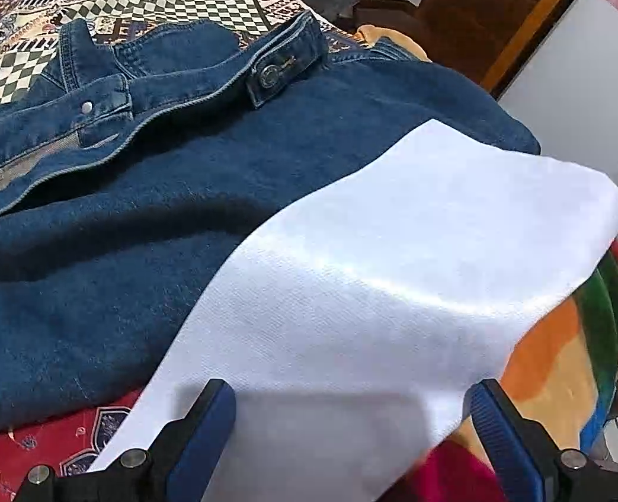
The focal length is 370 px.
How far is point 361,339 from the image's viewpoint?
0.360ft

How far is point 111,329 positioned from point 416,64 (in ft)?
0.812

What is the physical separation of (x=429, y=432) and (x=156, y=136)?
0.631ft

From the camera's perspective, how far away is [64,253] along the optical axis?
5.36 inches

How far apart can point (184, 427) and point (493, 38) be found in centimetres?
199.5

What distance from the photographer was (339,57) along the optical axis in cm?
30.9

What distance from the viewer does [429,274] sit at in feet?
0.374

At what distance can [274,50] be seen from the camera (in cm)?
21.0

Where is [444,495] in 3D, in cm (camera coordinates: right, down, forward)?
(4.8, 9.0, 10.6)

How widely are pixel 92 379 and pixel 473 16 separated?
2.091 meters

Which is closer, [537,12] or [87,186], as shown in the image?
[87,186]

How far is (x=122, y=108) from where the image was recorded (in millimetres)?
215

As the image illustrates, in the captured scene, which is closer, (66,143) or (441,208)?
(441,208)

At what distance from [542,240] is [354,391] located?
89mm

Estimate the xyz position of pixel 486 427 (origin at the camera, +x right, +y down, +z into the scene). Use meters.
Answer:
(0.051, 0.050, 0.087)

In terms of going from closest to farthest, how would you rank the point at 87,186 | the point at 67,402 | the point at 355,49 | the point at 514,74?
the point at 67,402 < the point at 87,186 < the point at 355,49 < the point at 514,74

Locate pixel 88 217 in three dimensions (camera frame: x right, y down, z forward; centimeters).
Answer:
(-9.9, -1.7, 14.1)

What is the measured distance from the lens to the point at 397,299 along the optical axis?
0.356ft

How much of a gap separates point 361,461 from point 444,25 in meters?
2.180

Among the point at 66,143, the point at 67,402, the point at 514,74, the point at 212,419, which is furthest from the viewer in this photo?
the point at 514,74

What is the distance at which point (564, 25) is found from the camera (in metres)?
0.739

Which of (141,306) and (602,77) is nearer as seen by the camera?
(141,306)

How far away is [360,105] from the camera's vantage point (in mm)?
213
